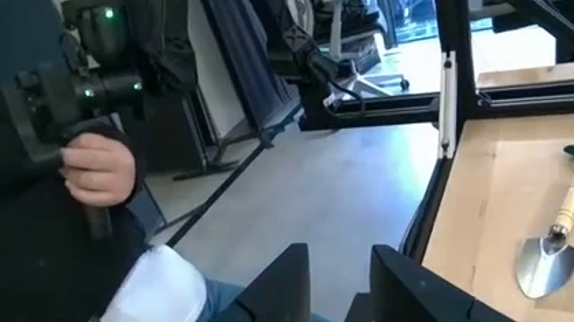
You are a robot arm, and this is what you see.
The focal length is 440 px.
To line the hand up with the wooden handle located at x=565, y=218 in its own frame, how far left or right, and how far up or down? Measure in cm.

To center the wooden handle located at x=565, y=218 on the tool axis, the gripper moves 24.1 cm right and 12.5 cm down.

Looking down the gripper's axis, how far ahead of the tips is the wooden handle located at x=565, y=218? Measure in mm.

About 291 mm, forward only.

